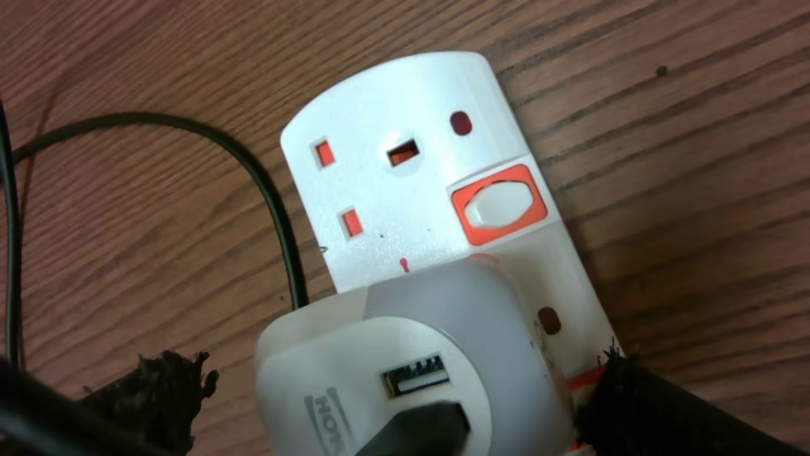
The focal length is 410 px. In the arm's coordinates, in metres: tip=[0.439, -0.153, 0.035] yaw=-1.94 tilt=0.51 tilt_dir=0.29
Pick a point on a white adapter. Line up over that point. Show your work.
White adapter: at (405, 355)
Going straight down, the gripper lands at: (400, 377)
Gap right in the image ≈ 0.007 m
Gap up in the image ≈ 0.010 m
Image right, in the arm's axes = (cos(yaw), sin(yaw)) = (cos(-1.94), sin(-1.94)) = (-0.361, -0.933)
Image up, in the arm's axes = (-sin(yaw), cos(yaw)) = (0.933, -0.361)
Move = gap right * image right + gap up * image up = 0.007 * (-0.361, -0.933) + 0.010 * (0.933, -0.361) = (0.007, -0.010) m
Target = tip + move = (0.439, -0.153) + (0.007, -0.010) = (0.446, -0.163) m
Length of the move = sqrt(0.007^2 + (-0.010)^2) = 0.012 m
Lined up before the move (within 0.02 m)? 0.012 < 0.02, so yes
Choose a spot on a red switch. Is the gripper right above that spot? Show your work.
Red switch: at (496, 209)
Going straight down, the gripper lands at: (400, 377)
Gap right in the image ≈ 0.019 m
Gap up in the image ≈ 0.039 m
Image right, in the arm's axes = (cos(yaw), sin(yaw)) = (cos(-1.94), sin(-1.94)) = (-0.361, -0.933)
Image up, in the arm's axes = (-sin(yaw), cos(yaw)) = (0.933, -0.361)
Move = gap right * image right + gap up * image up = 0.019 * (-0.361, -0.933) + 0.039 * (0.933, -0.361) = (0.030, -0.032) m
Target = tip + move = (0.439, -0.153) + (0.030, -0.032) = (0.469, -0.185) m
Length of the move = sqrt(0.030^2 + (-0.032)^2) = 0.044 m
Lined up (within 0.02 m)? 0.044 >= 0.02, so no
